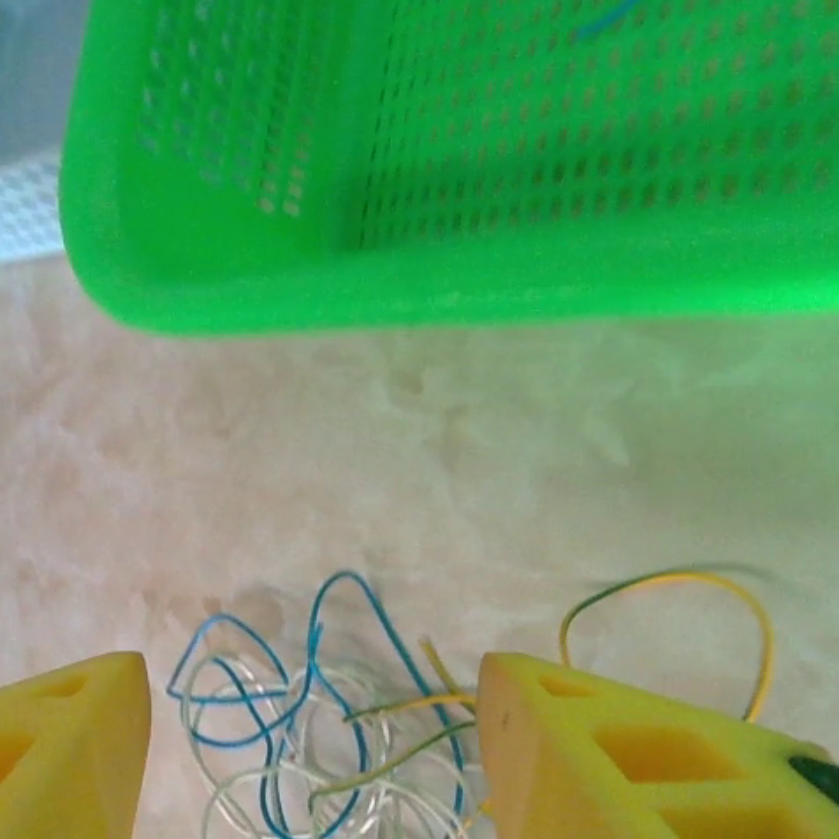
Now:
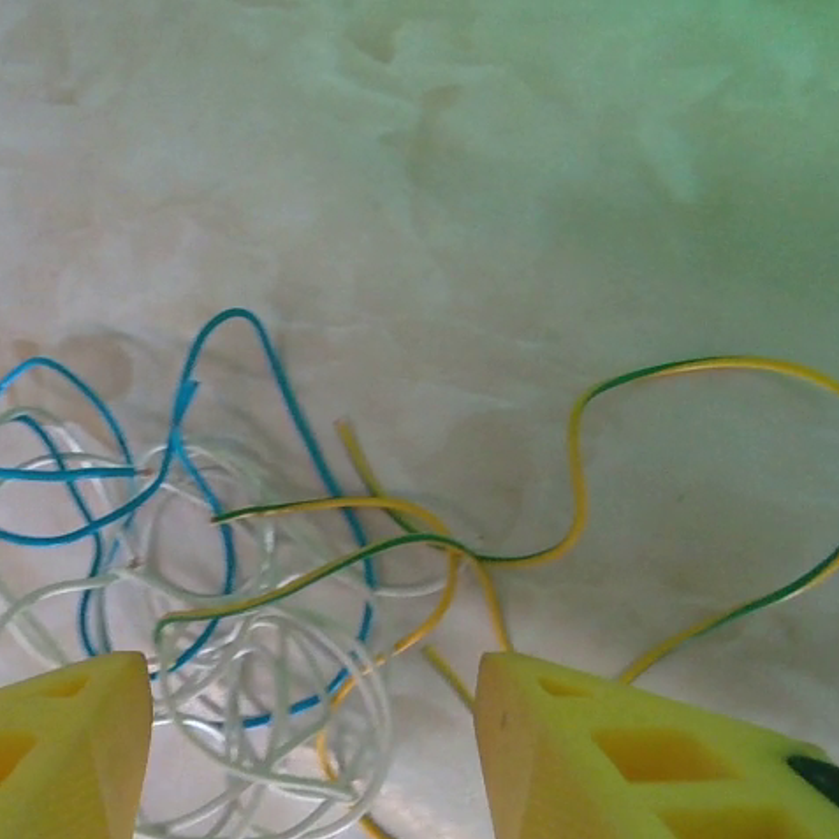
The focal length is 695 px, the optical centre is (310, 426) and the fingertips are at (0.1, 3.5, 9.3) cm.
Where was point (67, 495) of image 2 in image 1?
[248, 711]
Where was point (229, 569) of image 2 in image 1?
[362, 757]
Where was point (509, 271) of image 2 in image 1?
[517, 525]
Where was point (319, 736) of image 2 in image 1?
out of view
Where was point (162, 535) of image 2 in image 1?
[314, 735]
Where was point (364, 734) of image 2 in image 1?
out of view
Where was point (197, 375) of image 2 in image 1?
[323, 615]
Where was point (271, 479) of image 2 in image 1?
[382, 686]
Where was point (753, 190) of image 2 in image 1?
[664, 454]
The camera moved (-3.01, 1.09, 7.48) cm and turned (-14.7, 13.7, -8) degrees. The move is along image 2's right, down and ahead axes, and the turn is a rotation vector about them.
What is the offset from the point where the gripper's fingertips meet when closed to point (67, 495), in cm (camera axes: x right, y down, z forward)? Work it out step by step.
In image 1: (248, 711)
Lens distortion: small, but the parallax is too slight for a reliable depth
Estimated depth ≈ 17.7 cm
Right of the camera = (x - centre x) * depth / focal length = (67 - 310) * 17.7 / 695 = -6.2 cm
Down from the camera = (y - centre y) * depth / focal length = (495 - 426) * 17.7 / 695 = 1.8 cm
From the fingertips = (right, down, depth) - fingertips = (-6.2, 1.8, 17.7) - (0.1, 3.5, 9.3) = (-6.3, -1.7, 8.4) cm
Would the fingertips close on that exact spot? no
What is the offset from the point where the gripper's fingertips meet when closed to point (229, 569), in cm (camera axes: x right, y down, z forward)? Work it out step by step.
In image 1: (362, 757)
Lens distortion: small
Corrected for the turn = (362, 757) rotated by (14.7, -13.7, 8) degrees = (165, 554)
Parallax in x = 165 - 229 = -64 px
Pixels from centre = 165 - 310 = -145 px
Depth = (focal length * move right - pixels from centre * move ahead) / parallax = (695 * (-3.01) - (-145) * 7.48) / (-64) = (-2091.95 - (-1084.6)) / (-64) = -1007.35 / (-64) = 15.7 cm
Right of the camera = (x - centre x) * depth / focal length = (229 - 310) * 15.7 / 695 = -1.8 cm
Down from the camera = (y - centre y) * depth / focal length = (569 - 426) * 15.7 / 695 = 3.2 cm
From the fingertips = (right, down, depth) - fingertips = (-1.8, 3.2, 15.7) - (0.1, 3.5, 9.3) = (-1.9, -0.3, 6.4) cm
Would the fingertips close on that exact spot? no
